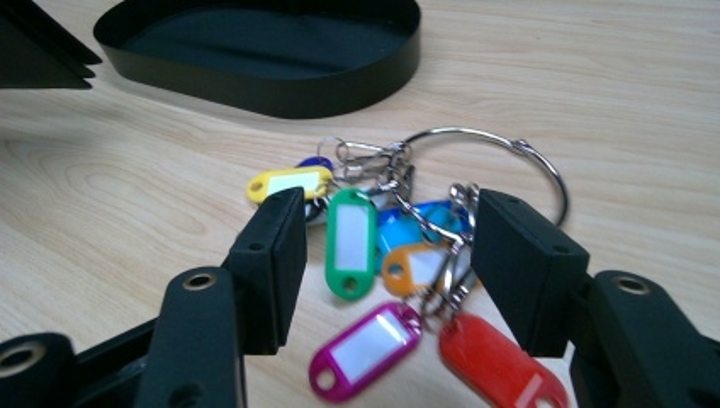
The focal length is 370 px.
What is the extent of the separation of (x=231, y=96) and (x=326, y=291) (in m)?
0.165

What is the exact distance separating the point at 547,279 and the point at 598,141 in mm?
171

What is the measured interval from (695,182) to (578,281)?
16.4 cm

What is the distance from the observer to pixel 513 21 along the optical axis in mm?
309

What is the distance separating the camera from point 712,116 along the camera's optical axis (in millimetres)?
209

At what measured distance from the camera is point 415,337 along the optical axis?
0.141 m

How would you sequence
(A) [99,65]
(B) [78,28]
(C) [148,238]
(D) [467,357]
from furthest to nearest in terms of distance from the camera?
(B) [78,28] → (A) [99,65] → (C) [148,238] → (D) [467,357]

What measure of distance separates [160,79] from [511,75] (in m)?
0.260

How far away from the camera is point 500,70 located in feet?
0.858

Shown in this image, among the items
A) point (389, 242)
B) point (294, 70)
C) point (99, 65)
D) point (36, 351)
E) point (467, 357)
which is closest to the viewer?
point (36, 351)

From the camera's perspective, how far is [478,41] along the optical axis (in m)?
0.291

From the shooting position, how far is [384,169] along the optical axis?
0.202 m

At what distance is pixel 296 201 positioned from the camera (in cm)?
9.8

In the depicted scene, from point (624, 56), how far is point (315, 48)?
231 millimetres

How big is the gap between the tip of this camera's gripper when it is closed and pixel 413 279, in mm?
51

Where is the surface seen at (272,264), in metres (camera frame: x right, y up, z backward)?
(-0.017, -0.012, -0.073)

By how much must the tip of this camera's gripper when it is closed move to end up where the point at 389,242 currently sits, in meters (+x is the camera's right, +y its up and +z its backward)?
(0.005, -0.011, -0.052)

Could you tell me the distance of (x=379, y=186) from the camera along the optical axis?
0.586 feet

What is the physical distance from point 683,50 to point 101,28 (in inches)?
18.17

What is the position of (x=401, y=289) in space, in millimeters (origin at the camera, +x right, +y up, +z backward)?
(18, -36, -154)

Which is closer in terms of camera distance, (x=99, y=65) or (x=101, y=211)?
(x=101, y=211)

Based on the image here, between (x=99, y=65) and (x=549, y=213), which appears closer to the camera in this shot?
(x=549, y=213)

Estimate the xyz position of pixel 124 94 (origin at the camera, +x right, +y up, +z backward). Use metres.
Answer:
(-0.188, 0.087, -0.293)

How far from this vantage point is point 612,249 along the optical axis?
16.0 cm

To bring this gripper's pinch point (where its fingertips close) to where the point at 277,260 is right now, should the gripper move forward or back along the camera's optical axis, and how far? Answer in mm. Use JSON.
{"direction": "back", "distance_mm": 38}

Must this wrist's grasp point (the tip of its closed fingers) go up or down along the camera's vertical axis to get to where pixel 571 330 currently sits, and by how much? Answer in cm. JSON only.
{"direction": "down", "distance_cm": 1.9}

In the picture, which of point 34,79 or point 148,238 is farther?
point 34,79
